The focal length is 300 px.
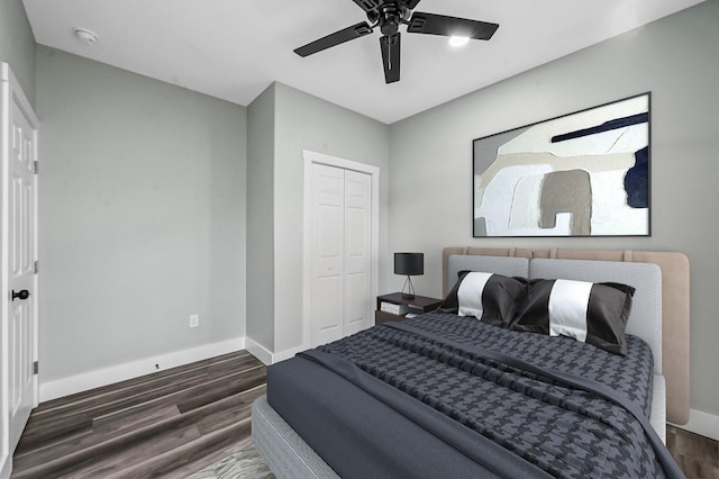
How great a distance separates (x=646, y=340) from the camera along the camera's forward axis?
2008 mm

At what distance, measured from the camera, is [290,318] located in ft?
10.2

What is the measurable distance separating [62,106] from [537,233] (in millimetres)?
4137

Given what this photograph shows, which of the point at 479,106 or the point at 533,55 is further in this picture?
the point at 479,106

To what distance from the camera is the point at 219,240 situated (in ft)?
10.8

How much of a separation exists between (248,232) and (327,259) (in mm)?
946

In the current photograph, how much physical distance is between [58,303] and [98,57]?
6.80ft

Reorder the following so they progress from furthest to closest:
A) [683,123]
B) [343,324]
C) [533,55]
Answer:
[343,324] > [533,55] > [683,123]

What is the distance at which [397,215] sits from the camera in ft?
13.0

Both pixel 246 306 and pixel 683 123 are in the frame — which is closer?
pixel 683 123

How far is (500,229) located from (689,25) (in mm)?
1816

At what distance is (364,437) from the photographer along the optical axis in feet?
3.58

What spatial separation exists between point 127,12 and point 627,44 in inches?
142

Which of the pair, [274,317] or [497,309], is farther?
[274,317]

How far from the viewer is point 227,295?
335 cm

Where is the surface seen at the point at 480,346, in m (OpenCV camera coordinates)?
(0.71, 0.63, 1.77)

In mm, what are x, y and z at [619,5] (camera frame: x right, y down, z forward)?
(1724, -1553, 2000)

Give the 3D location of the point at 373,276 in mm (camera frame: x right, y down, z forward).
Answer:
(184, 477, 3943)

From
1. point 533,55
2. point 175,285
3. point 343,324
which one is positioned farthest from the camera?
point 343,324

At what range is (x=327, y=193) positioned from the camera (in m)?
3.44

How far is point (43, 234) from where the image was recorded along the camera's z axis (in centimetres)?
237

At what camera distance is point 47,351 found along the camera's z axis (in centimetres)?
238

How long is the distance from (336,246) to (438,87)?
2006 millimetres
